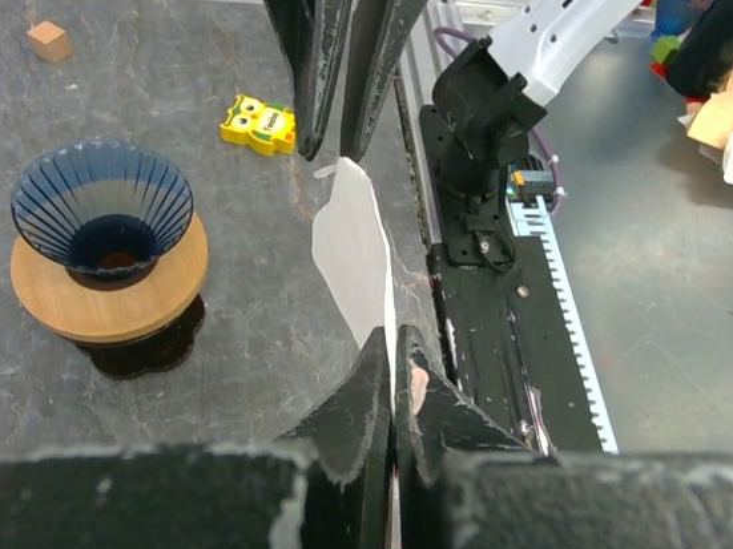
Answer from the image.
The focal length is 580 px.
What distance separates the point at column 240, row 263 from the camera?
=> 50 centimeters
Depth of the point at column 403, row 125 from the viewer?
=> 62 centimeters
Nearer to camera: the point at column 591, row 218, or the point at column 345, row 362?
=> the point at column 345, row 362
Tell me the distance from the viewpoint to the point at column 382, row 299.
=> 15 centimeters
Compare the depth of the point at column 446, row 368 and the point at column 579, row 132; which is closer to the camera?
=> the point at column 446, row 368
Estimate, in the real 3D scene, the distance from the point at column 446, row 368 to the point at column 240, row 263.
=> 20 centimeters
